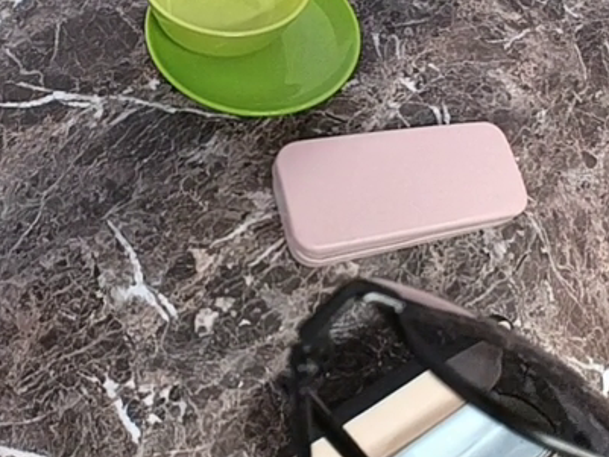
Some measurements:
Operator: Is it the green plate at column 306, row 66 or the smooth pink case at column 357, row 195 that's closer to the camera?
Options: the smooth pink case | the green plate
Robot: the smooth pink case
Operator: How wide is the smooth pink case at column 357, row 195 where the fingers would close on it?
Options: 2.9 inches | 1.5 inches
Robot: 2.9 inches
